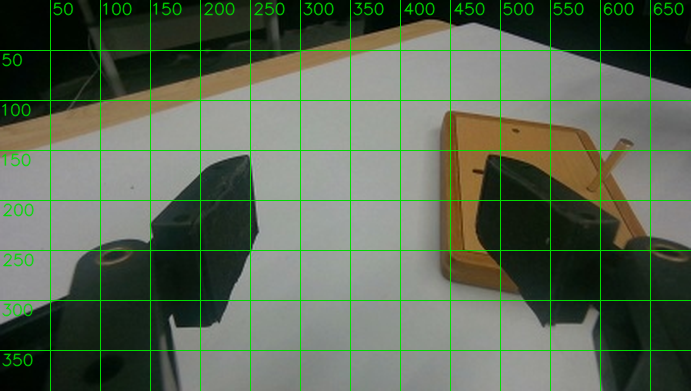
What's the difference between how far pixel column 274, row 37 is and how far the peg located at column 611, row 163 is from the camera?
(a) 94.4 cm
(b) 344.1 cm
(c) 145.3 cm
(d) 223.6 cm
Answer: c
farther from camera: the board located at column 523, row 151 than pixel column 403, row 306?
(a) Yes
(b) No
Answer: a
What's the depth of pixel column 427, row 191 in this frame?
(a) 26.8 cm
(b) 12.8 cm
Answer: a
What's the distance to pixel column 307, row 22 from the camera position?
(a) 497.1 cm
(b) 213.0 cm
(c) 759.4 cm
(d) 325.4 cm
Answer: b
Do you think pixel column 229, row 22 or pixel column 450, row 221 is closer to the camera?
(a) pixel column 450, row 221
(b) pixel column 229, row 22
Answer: a
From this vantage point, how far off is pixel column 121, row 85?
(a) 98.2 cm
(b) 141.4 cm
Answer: b
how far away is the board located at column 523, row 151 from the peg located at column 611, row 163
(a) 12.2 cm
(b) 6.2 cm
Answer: b
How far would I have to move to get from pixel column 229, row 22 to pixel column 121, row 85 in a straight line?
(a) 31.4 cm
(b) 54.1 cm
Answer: b
